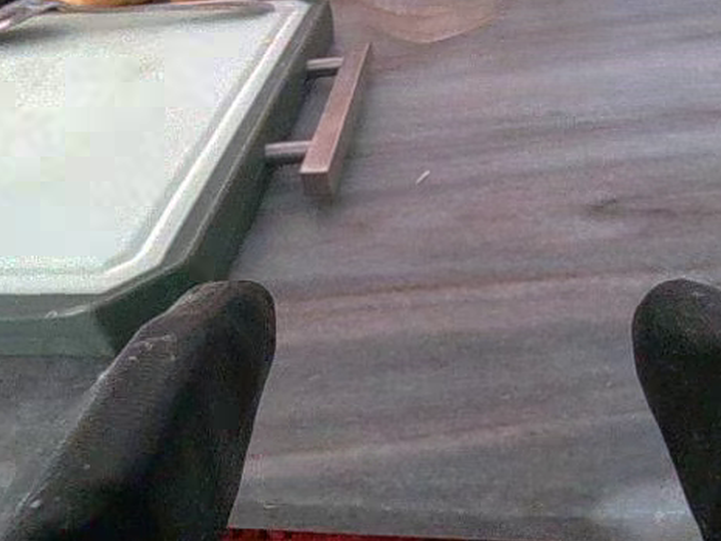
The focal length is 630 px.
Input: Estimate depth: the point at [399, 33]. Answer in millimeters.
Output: 367 millimeters
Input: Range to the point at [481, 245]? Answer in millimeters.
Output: 208 millimeters
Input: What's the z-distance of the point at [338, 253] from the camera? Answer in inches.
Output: 8.5 inches
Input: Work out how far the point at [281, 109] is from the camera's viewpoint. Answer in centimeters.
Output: 28.1 centimeters
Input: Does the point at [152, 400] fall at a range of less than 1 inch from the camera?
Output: no
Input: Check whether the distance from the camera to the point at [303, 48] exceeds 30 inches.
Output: no
